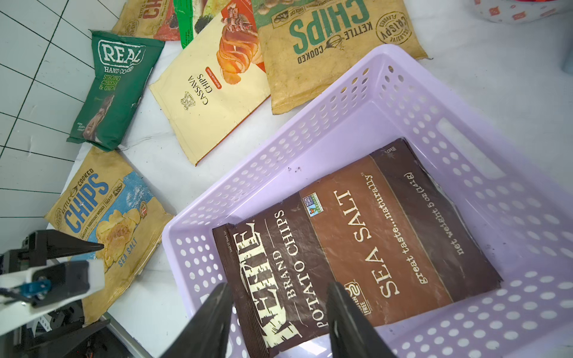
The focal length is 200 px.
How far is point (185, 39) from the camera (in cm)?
40.3
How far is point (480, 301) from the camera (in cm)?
18.9
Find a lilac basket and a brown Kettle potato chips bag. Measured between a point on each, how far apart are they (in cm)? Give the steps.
Lilac basket: at (386, 101), depth ≈ 24.7 cm
Brown Kettle potato chips bag: at (317, 36), depth ≈ 29.8 cm
Difference across the image ≈ 13.2 cm
Depth difference = 29.8 - 24.7 = 5.1 cm
Distance = √(difference across the image² + depth difference²) = √(13.2² + 5.1²) = 14.2 cm
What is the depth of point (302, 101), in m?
0.294
